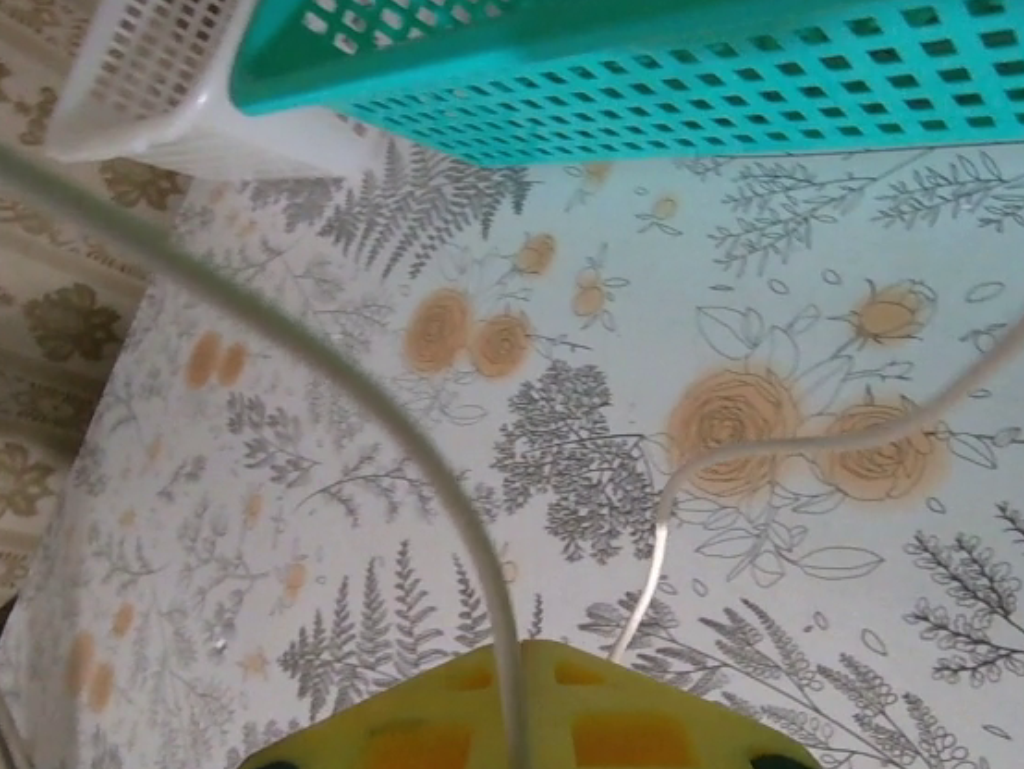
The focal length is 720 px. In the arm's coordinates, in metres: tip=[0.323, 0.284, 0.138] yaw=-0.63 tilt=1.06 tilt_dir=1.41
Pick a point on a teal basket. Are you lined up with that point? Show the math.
Teal basket: at (490, 61)
Where the gripper would land if lowered vertically: (828, 710)
Gap right in the image ≈ -0.015 m
Gap up in the image ≈ 0.140 m
Image right, in the arm's axes = (cos(yaw), sin(yaw)) = (cos(-0.63), sin(-0.63)) = (0.808, -0.589)
Image up, in the arm's axes = (-sin(yaw), cos(yaw)) = (0.589, 0.808)
Move = gap right × image right + gap up × image up = -0.015 × (0.808, -0.589) + 0.140 × (0.589, 0.808) = (0.070, 0.122) m
Goal = tip + move = (0.323, 0.284) + (0.070, 0.122) = (0.393, 0.406) m
Length of the move = √(0.070² + 0.122²) = 0.141 m
Lined up (within 0.02 m)? 0.141 ≥ 0.02, so no
